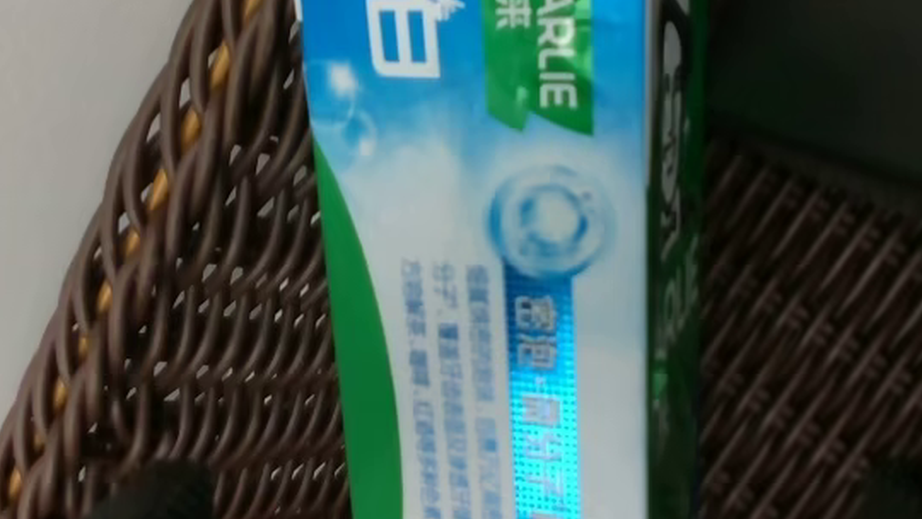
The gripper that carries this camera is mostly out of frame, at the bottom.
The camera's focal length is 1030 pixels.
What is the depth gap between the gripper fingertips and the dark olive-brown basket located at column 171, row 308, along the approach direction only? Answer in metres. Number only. 0.061
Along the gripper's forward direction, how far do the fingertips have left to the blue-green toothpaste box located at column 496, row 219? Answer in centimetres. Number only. 1.1
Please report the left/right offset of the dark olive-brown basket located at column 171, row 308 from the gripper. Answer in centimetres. 6.2 to the left
